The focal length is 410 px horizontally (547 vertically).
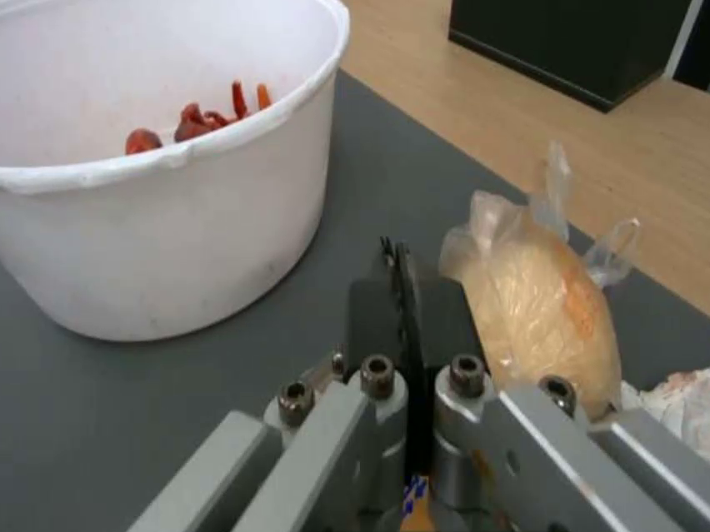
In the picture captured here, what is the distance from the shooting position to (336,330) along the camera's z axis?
225mm

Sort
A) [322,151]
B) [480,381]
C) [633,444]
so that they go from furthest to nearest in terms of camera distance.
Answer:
[322,151] → [480,381] → [633,444]

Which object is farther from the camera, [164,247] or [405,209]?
[405,209]

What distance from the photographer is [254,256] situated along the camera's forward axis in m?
0.216

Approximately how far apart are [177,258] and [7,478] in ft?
0.334

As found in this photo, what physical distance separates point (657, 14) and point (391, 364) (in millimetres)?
410

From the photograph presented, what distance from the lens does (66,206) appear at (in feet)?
0.498

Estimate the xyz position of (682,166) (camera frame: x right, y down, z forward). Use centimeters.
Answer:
(26.5, -6.0, 32.2)

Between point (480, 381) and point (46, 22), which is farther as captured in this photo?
point (46, 22)

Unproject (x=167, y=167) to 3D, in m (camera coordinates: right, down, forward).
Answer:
(-0.070, -0.027, 0.152)

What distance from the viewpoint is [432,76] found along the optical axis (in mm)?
434

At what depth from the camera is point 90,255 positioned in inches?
6.67

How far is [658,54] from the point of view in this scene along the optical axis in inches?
15.57

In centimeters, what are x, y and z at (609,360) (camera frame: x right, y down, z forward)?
(10.4, 2.9, 16.3)

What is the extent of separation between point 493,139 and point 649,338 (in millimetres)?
182

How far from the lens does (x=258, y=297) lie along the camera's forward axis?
236 millimetres

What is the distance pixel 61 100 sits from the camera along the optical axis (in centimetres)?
28.6

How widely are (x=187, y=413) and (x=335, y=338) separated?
0.078 meters

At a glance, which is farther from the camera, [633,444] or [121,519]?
[121,519]

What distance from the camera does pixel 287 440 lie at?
0.086m

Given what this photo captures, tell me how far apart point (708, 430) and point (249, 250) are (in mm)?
216

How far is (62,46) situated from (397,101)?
271 millimetres

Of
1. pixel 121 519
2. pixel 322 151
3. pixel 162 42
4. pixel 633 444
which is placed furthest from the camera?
pixel 162 42
